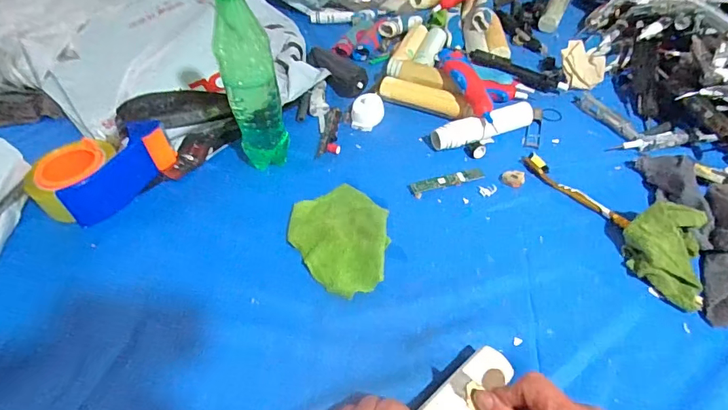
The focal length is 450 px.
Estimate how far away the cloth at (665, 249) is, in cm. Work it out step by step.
Opposite edges: (680, 204), (680, 309)
Actual span ≈ 10.6 cm
Span in pixels = 309 - 204 = 105 px
Distance = focal length * actual span / span in pixels = 450 * 10.6 / 105 = 45.4 cm
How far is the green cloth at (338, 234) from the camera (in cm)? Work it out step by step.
Opposite edges: (346, 183), (347, 298)
Actual span ≈ 12.8 cm
Span in pixels = sqrt((347 - 346)^2 + (298 - 183)^2) = 115 px
Distance = focal length * actual span / span in pixels = 450 * 12.8 / 115 = 50.1 cm
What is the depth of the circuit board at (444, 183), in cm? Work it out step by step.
Opposite edges: (410, 192), (481, 171)
Actual span ≈ 9.2 cm
Span in pixels = sqrt((481 - 410)^2 + (192 - 171)^2) = 74 px
Distance = focal length * actual span / span in pixels = 450 * 9.2 / 74 = 55.9 cm
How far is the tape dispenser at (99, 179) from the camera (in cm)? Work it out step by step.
Opposite edges: (38, 206), (167, 137)
Actual span ≈ 18.4 cm
Span in pixels = sqrt((167 - 38)^2 + (206 - 137)^2) = 146 px
Distance = focal length * actual span / span in pixels = 450 * 18.4 / 146 = 56.7 cm
